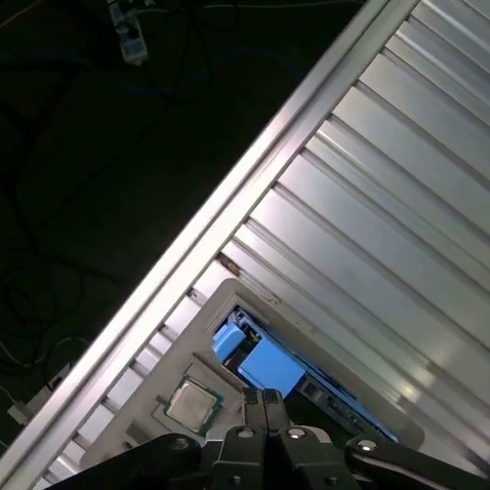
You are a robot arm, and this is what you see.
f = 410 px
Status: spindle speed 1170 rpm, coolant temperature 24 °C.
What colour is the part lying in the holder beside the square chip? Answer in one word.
Blue

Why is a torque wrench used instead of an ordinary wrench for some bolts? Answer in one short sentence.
A torque wrench lets you tighten a bolt to a set torque so it is neither too loose nor too tight.

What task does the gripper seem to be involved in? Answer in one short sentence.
It seems to be handling computer parts held in a tray.

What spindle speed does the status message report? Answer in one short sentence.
The reported spindle speed is 1170 rpm.

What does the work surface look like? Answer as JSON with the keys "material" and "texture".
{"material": "metal", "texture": "grooved"}

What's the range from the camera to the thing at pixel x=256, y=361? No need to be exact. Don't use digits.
Nineteen centimetres

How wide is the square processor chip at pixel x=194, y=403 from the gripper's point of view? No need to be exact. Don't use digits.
Four centimetres

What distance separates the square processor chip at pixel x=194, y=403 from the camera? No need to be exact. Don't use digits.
Thirty-three centimetres

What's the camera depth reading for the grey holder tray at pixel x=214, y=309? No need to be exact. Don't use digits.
Thirty-four centimetres

